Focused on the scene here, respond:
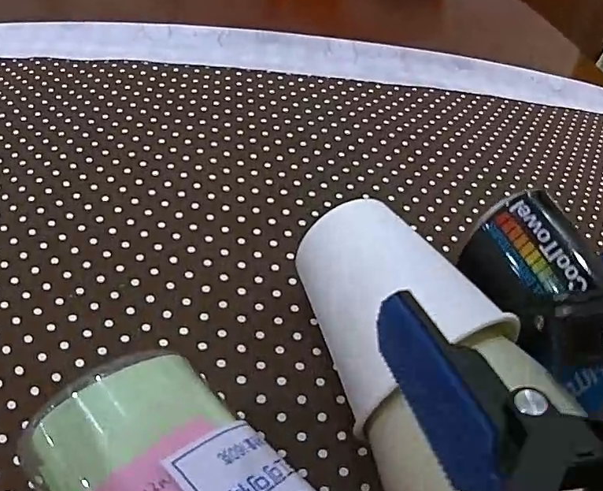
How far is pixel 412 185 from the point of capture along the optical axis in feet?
0.994

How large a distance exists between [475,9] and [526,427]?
67.6 centimetres

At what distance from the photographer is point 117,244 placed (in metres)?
0.227

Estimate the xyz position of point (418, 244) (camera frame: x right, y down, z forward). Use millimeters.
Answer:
(48, 1, 194)

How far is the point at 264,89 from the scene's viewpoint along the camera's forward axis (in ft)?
1.150

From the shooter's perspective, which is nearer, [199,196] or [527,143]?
[199,196]

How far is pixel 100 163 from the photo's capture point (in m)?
0.263

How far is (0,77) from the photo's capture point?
0.303 meters

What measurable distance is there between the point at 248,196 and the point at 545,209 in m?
0.162

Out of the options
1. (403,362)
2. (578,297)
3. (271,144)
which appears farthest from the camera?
(271,144)

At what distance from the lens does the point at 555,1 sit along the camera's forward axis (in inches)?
31.94

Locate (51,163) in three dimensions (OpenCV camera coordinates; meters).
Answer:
(-0.146, -0.046, 0.254)

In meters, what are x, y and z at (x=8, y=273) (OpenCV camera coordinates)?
(-0.138, 0.018, 0.201)

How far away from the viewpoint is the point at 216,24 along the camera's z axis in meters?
0.418

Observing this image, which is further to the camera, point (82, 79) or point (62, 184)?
point (82, 79)

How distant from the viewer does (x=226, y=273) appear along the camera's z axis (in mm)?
232

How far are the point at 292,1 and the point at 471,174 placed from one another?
0.302 meters

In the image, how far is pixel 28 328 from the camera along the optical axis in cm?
18.7

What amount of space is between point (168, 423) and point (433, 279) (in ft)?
0.353

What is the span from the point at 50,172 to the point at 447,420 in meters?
0.248

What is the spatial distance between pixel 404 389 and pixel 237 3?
463 mm

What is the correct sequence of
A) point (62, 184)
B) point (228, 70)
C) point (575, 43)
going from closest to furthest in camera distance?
point (62, 184), point (228, 70), point (575, 43)
